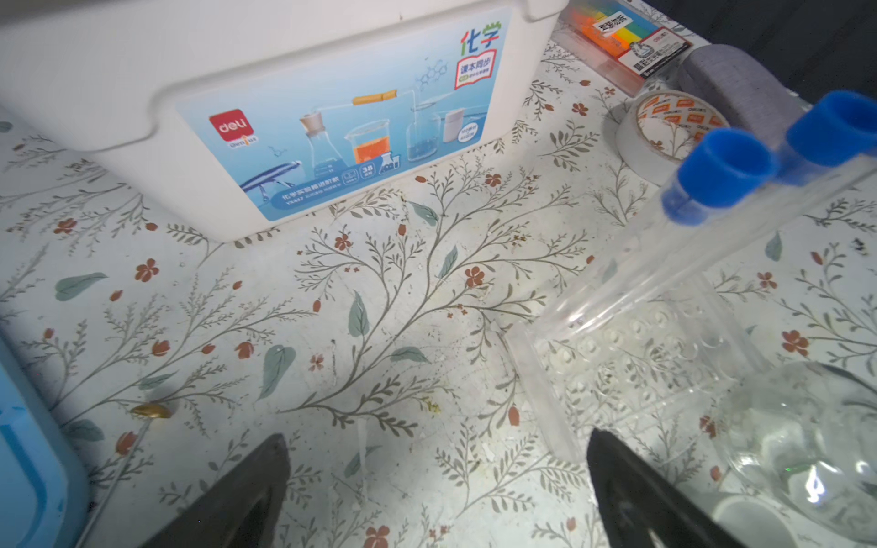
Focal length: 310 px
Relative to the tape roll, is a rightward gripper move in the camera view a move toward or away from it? toward
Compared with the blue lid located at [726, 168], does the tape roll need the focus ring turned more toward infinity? yes
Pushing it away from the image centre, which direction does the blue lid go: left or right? right
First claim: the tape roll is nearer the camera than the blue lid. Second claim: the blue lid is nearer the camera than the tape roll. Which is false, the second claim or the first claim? the first claim
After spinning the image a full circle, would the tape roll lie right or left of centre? right
